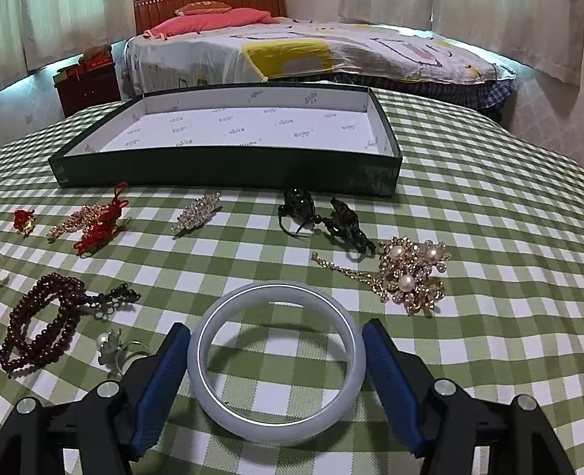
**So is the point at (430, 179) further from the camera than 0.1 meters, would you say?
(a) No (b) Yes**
(b)

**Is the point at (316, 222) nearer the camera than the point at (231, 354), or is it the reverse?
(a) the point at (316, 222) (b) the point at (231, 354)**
(b)

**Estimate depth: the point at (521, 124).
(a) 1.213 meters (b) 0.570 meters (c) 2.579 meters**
(a)

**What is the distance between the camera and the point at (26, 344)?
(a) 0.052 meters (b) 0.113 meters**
(b)

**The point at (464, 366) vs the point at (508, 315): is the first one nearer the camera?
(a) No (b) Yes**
(b)

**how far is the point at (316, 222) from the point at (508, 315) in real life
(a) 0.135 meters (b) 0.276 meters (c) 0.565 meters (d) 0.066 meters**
(a)

